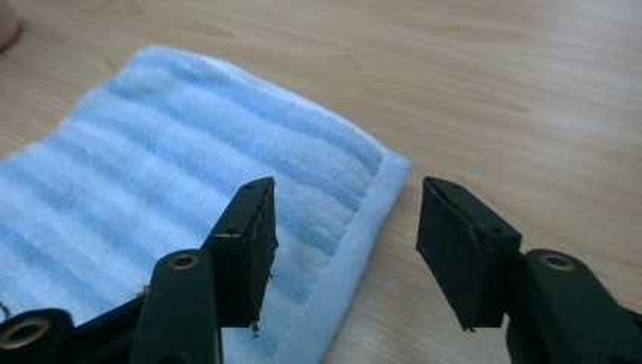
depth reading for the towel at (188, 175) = 12.9 cm
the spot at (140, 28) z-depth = 21.1 cm
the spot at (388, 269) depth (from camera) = 12.5 cm
